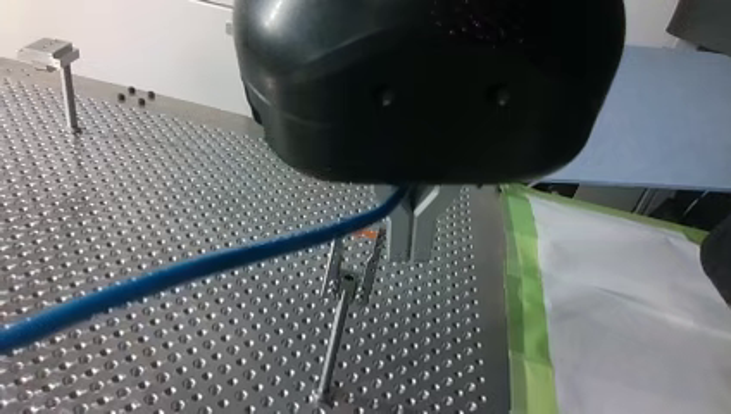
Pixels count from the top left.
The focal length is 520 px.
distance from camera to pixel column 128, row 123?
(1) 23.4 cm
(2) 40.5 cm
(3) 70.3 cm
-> 3
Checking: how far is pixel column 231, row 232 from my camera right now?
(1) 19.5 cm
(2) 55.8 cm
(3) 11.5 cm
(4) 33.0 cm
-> 2
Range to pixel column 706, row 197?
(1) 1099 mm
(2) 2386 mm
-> 1
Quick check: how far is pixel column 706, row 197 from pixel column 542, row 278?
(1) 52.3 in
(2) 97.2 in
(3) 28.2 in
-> 3
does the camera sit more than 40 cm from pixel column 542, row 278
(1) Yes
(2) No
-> 1
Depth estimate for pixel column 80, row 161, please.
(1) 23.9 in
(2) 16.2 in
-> 1
